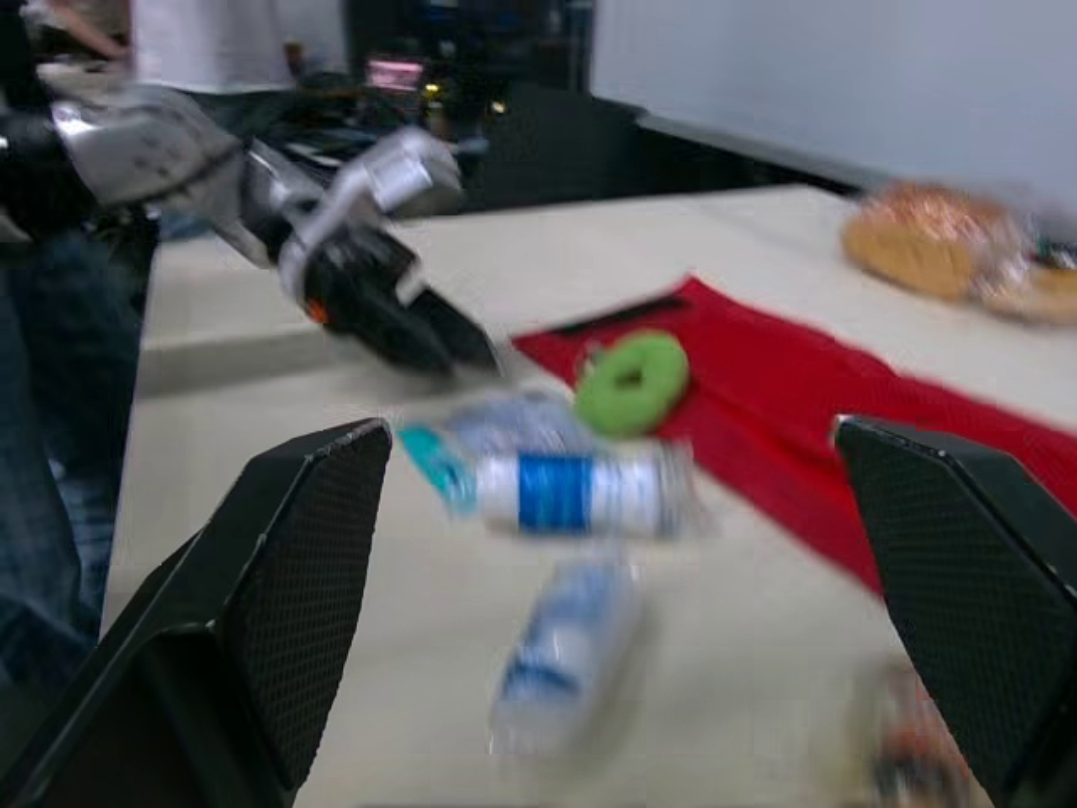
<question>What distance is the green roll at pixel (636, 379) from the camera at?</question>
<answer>approximately 0.382 m</answer>
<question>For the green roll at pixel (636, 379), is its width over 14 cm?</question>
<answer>no</answer>
